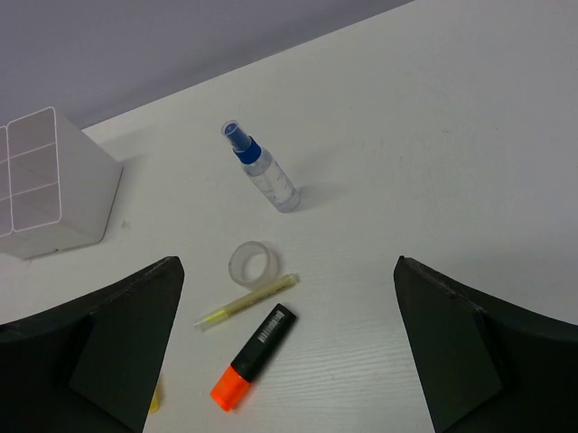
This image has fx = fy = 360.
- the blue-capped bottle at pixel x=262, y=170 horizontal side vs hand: left
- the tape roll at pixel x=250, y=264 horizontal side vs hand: left
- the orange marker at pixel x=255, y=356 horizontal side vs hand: left
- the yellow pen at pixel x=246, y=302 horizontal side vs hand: left
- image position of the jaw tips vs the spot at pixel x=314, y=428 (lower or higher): higher
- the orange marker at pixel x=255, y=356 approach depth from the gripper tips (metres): 0.033
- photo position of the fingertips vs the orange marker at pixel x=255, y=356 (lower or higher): higher
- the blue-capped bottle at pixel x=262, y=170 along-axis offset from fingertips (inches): 6.9
